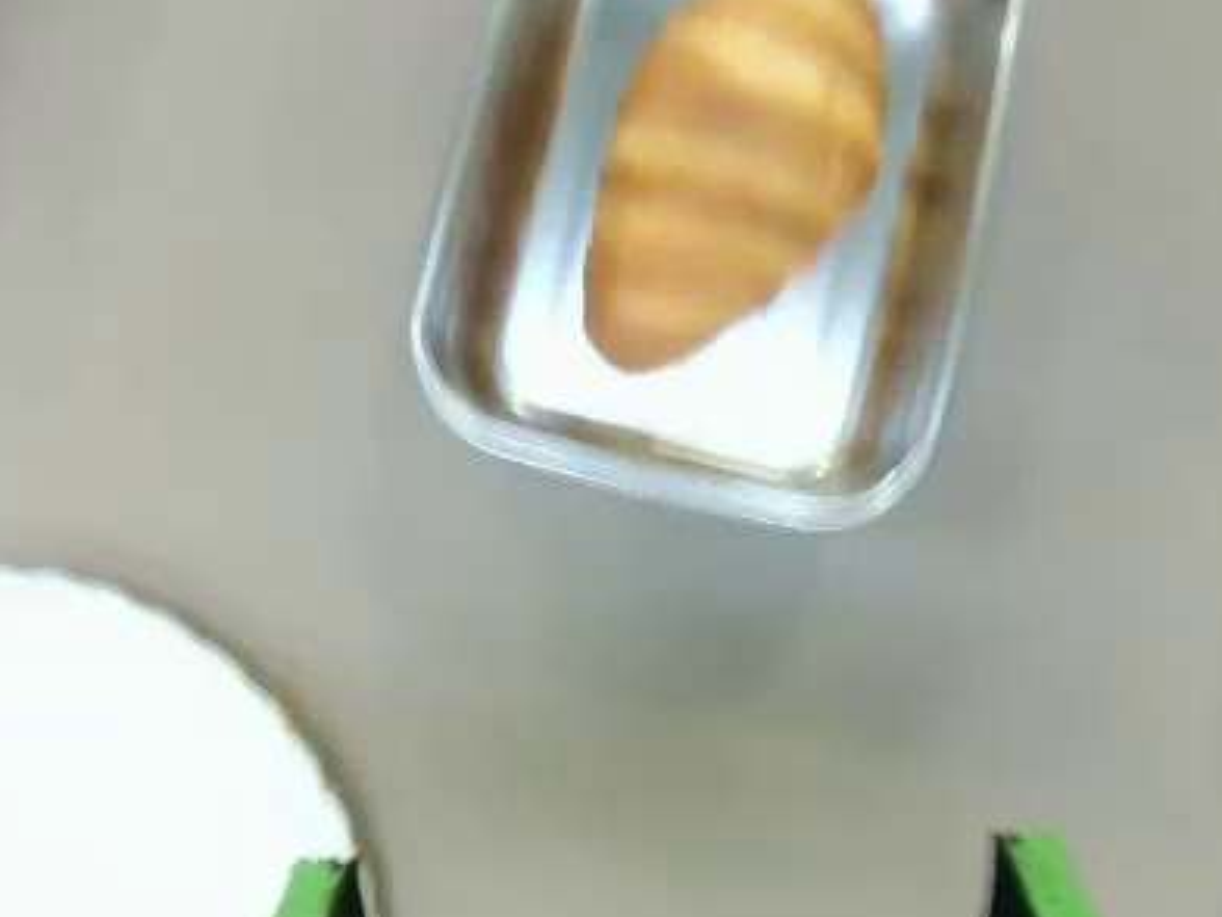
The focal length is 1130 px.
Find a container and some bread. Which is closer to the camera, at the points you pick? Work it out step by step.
Container: at (799, 422), depth ≈ 31.2 cm
Bread: at (746, 135), depth ≈ 26.5 cm
Depths: 26.5 < 31.2
Answer: bread
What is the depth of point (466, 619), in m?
0.318
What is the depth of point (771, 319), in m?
0.312
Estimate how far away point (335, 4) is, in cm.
30.7
